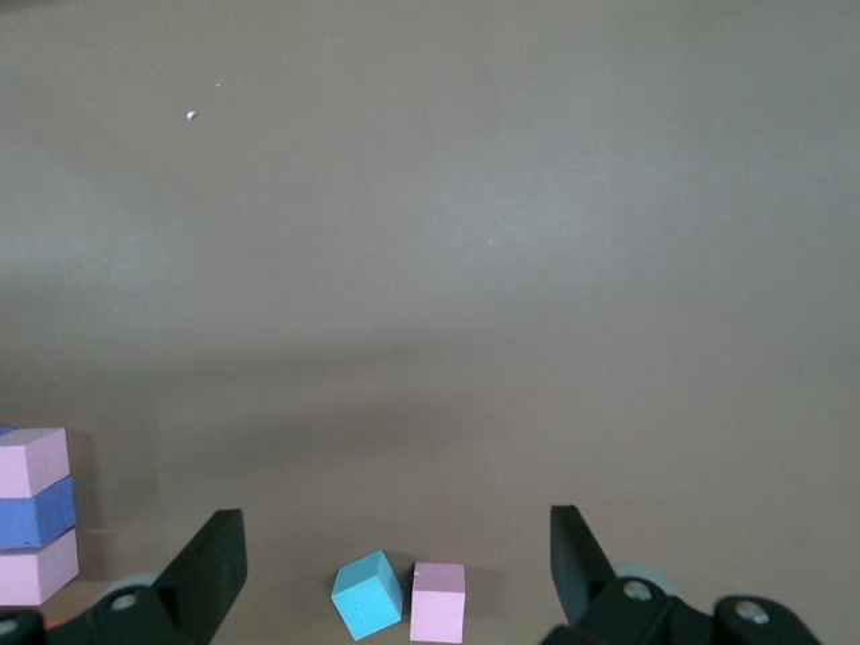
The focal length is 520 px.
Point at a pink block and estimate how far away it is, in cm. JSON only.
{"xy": [34, 456], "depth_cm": 57.6}
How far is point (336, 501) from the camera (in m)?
0.63
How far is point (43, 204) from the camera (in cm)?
60.1
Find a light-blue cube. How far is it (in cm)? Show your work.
Pixel: (368, 591)
Edge pixels: (338, 609), (396, 582)
Size in pixels = sqrt((396 - 338)^2 + (609 - 582)^2) = 64 px
Physical size: about 7.3 cm
Distance from the camera = focal length * physical size / size in pixels = 520 * 7.3 / 64 = 59.3 cm
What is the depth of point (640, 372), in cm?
60.5
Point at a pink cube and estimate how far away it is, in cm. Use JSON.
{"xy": [34, 574], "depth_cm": 57.8}
